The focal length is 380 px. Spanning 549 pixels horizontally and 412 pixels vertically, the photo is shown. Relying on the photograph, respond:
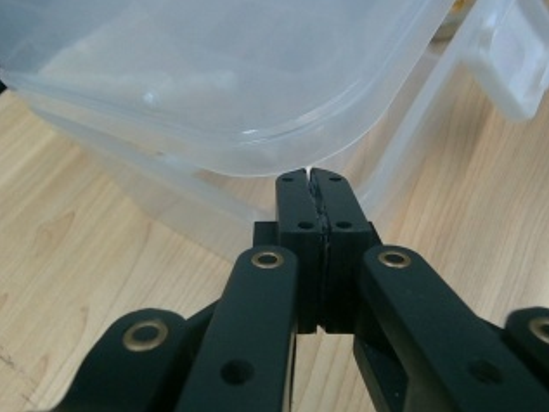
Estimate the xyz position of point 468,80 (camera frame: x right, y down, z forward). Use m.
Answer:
(0.144, -0.094, 0.276)

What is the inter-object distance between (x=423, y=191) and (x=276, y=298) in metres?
0.195

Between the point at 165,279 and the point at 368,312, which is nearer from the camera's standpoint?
the point at 368,312

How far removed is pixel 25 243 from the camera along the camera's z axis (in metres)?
0.267

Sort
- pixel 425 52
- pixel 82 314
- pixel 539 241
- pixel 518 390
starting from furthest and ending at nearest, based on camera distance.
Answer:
pixel 425 52
pixel 82 314
pixel 539 241
pixel 518 390

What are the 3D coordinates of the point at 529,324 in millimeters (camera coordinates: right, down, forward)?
(40, 19, 58)

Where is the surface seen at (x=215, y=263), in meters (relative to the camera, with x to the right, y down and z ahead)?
(-0.036, 0.036, 0.233)

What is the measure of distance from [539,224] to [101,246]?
0.272m

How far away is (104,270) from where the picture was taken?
0.244 metres

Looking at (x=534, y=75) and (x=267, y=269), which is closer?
(x=267, y=269)

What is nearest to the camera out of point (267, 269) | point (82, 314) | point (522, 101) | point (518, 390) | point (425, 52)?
point (518, 390)

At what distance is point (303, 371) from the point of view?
0.192 m

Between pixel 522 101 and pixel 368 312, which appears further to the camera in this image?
pixel 522 101

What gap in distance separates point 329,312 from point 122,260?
0.631ft

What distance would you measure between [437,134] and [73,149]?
0.924 ft

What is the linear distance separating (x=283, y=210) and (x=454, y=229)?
0.160 m

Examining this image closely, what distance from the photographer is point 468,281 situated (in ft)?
0.660

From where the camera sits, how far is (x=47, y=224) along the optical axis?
27.3cm

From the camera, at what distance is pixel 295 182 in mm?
120

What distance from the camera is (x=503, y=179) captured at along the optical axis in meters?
0.229

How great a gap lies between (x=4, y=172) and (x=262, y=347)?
1.115 ft

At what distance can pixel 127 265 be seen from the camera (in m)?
0.243

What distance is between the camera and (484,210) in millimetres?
221
